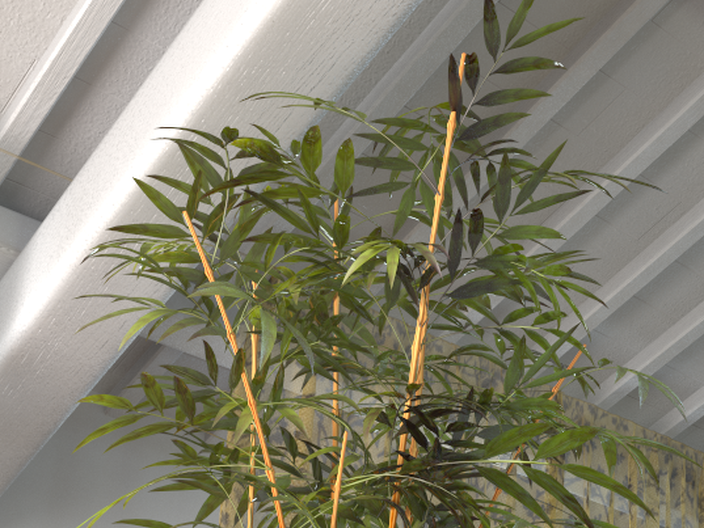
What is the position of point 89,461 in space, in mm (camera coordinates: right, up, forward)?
(-926, -698, 4052)

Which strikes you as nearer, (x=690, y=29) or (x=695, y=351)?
(x=690, y=29)

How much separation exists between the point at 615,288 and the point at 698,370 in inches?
30.2

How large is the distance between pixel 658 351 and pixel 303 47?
241cm

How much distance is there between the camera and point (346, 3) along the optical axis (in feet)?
8.43

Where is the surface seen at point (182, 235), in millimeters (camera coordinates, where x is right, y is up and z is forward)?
(-349, 59, 2406)

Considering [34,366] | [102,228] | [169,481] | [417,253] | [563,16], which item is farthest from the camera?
[169,481]

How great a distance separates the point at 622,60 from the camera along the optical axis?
140 inches

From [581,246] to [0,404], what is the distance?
2028 mm

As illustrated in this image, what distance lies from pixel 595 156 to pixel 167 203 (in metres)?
1.87

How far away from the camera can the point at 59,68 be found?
3.14 m

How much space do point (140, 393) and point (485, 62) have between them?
5.49ft

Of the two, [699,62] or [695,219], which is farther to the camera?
[695,219]

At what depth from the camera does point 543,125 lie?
141 inches

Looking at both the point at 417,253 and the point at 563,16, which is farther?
the point at 417,253

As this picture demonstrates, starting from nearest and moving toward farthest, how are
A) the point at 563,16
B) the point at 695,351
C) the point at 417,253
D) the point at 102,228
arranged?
the point at 102,228 < the point at 563,16 < the point at 417,253 < the point at 695,351

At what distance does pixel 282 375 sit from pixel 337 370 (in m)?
0.16

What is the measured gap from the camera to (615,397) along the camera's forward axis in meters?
4.63

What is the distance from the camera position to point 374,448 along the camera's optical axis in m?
9.03

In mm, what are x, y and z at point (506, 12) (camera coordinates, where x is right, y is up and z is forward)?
(437, 708, 3357)

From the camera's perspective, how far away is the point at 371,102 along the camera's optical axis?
343 cm

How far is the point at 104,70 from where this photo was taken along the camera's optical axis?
3.24 meters

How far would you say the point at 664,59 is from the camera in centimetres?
358
